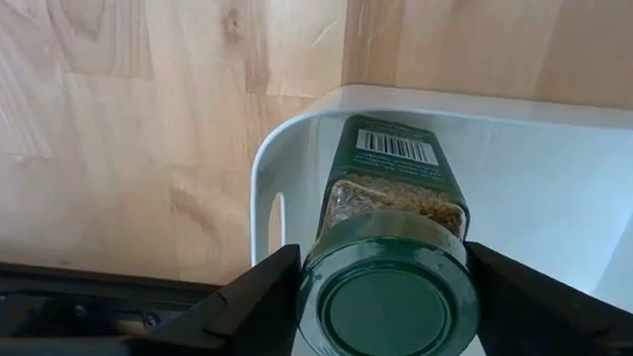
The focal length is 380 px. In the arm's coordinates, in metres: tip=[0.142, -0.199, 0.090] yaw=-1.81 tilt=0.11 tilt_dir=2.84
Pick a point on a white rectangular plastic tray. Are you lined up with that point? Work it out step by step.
White rectangular plastic tray: pixel (570, 194)
Going straight down, the gripper lands at: (376, 263)
Offset right in the picture ≈ 0.113 m
Offset up in the picture ≈ -0.024 m, after correcting for the viewing angle (in raw pixels, the point is above the landing spot)
Picture right, in the arm's axes = (cos(yaw), sin(yaw)) = (cos(-1.81), sin(-1.81)) = (-0.237, -0.972)
Picture up, in the arm's axes = (-sin(yaw), cos(yaw)) = (0.972, -0.237)
Move = offset right × picture right + offset up × picture up = 0.113 × (-0.237, -0.972) + (-0.024) × (0.972, -0.237) = (-0.050, -0.104) m
Target = tip + move = (0.142, -0.199) + (-0.050, -0.104) = (0.092, -0.303) m
Length of the move = √((-0.050)² + (-0.104)²) = 0.115 m
Lined up (within 0.02 m)? 0.115 ≥ 0.02, so no
